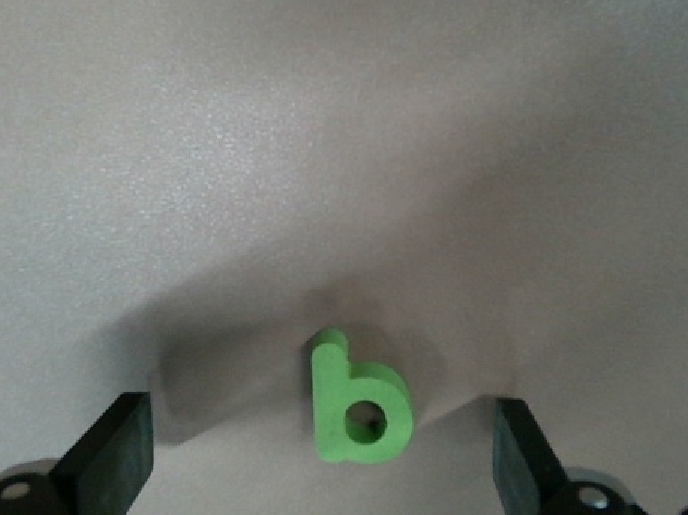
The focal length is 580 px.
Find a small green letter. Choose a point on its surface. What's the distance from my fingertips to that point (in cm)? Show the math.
Where the fingertips would meet: at (323, 426), depth ~ 16.4 cm
Small green letter: at (344, 384), depth ~ 13.9 cm
Ahead = object depth - fingertip depth = 13.9 - 16.4 = -2.5 cm
Right of the fingertips ~ 0.6 cm
Down from the fingertips ~ -2.0 cm
Straight-line distance = sqrt(ahead**2 + right**2 + down**2) = sqrt((-2.5)**2 + 0.6**2 + (-2.0)**2) = 3.3 cm
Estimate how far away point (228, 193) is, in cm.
13.7
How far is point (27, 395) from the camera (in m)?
0.150
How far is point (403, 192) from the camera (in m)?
0.136
